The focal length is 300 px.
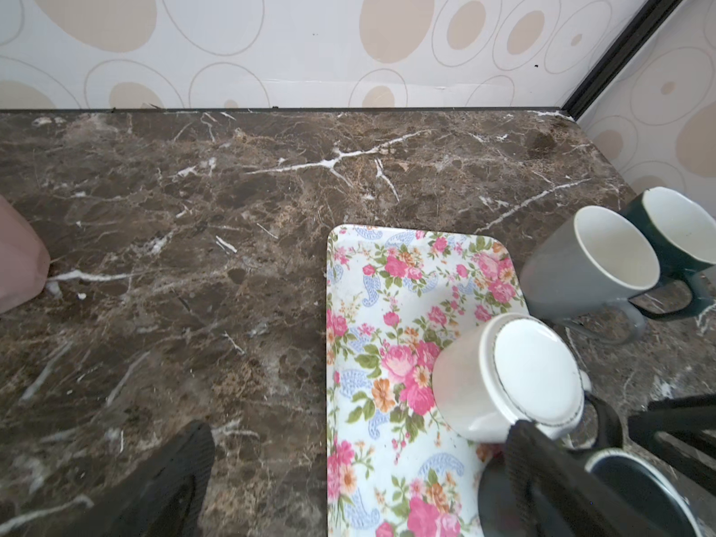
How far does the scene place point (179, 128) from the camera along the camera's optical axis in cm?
35.8

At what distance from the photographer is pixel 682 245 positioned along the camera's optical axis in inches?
10.82

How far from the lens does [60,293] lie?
24.9 cm

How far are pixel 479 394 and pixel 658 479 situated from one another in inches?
4.10

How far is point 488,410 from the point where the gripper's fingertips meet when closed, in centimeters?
14.6

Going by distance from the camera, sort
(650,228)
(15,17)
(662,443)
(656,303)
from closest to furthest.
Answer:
(662,443) → (650,228) → (15,17) → (656,303)

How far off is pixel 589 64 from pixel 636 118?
12.4 centimetres

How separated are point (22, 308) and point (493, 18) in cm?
62.6

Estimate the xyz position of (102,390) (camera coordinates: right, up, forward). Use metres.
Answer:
(-0.191, -0.085, 0.224)

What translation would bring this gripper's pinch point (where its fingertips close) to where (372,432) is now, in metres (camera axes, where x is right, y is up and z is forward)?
(0.013, -0.074, 0.151)

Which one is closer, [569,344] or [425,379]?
[425,379]

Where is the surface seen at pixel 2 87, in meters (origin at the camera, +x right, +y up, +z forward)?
(-0.390, 0.186, 0.331)

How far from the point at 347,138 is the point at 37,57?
0.342 metres

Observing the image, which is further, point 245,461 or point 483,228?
point 483,228

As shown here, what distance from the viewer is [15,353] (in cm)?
22.5

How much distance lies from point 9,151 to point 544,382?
1.702ft

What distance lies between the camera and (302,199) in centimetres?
34.6

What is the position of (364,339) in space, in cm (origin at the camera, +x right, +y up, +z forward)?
(0.6, -6.2, 28.0)

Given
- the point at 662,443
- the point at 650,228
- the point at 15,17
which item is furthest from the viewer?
the point at 15,17

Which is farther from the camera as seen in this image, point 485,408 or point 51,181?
point 51,181

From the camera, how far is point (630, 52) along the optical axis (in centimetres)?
51.4

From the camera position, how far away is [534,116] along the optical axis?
21.27 inches

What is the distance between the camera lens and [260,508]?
211 millimetres

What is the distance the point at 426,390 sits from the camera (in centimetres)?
26.8

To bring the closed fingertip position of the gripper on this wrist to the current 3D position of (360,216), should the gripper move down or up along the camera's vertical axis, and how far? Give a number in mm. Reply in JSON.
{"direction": "up", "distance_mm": 108}

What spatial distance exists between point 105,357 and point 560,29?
27.99 inches

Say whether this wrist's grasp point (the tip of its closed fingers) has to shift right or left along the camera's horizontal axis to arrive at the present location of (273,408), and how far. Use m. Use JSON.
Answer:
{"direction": "left", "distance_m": 0.067}
